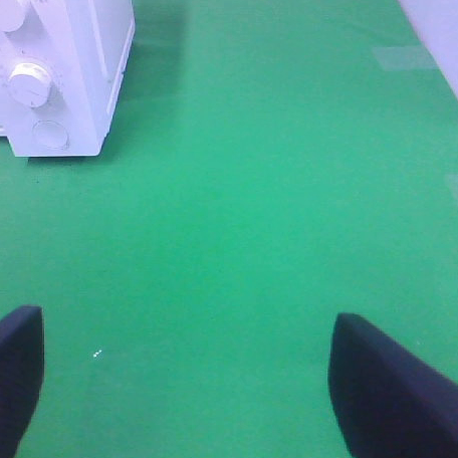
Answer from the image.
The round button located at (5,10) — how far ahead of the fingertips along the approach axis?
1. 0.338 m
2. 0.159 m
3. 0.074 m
1. 0.338 m
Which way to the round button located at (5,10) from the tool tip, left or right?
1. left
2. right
1. left
